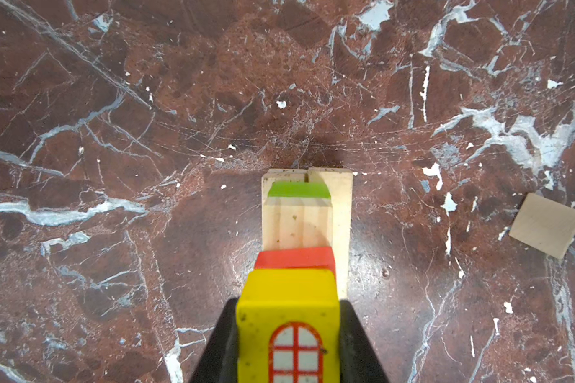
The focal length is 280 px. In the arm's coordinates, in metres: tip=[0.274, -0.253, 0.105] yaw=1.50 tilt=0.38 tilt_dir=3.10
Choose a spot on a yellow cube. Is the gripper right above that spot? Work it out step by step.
Yellow cube: pixel (287, 311)
Going straight down, the gripper lands at: (295, 320)
Error right in the picture ≈ -0.002 m
Error up in the picture ≈ 0.013 m
Picture right, in the arm's axes = (cos(yaw), sin(yaw)) = (cos(1.50), sin(1.50)) = (0.071, 0.997)
Picture up, in the arm's axes = (-sin(yaw), cos(yaw)) = (-0.997, 0.071)
Move = error right × picture right + error up × picture up = -0.002 × (0.071, 0.997) + 0.013 × (-0.997, 0.071) = (-0.013, -0.001) m
New position = tip + move = (0.274, -0.253) + (-0.013, -0.001) = (0.261, -0.254) m
Distance to move = √((-0.013)² + (-0.001)²) = 0.013 m
Lined up (within 0.02 m)? 0.013 < 0.02, so yes
